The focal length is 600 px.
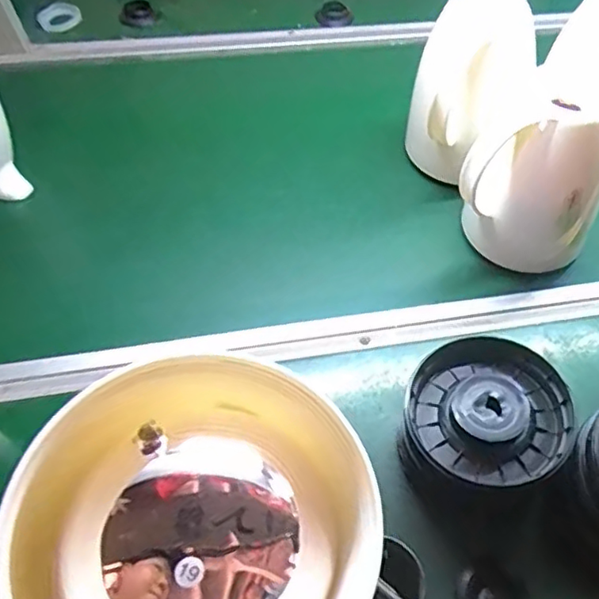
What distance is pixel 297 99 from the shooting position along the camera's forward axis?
0.809 metres

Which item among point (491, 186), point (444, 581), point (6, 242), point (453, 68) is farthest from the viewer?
point (6, 242)

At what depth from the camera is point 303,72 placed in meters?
0.838

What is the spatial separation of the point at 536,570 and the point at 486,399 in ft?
0.529

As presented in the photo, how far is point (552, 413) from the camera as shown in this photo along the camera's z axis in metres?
0.500

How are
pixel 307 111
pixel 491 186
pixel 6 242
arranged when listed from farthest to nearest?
pixel 307 111
pixel 6 242
pixel 491 186

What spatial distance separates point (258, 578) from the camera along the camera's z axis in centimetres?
29.6

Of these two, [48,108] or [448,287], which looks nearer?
[448,287]

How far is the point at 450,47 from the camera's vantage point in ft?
2.092

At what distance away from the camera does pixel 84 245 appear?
28.75 inches

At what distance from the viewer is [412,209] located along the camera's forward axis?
28.48 inches

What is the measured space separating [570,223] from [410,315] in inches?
7.90

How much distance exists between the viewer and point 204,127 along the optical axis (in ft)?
2.571

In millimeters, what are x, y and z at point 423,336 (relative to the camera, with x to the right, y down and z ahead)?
(135, 40, 626)

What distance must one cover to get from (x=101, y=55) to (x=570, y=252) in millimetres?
661

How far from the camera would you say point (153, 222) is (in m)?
0.741

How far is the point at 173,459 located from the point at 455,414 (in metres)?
0.271

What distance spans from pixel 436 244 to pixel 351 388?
21.2cm

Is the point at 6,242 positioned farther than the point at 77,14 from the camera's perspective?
No

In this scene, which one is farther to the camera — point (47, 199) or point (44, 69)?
point (44, 69)

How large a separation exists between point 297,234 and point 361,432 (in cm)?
25.8

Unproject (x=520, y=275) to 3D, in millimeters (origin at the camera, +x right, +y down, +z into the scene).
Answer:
(266, -29, 683)

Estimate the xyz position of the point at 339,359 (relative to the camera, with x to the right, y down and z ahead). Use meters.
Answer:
(0.045, 0.062, 0.621)
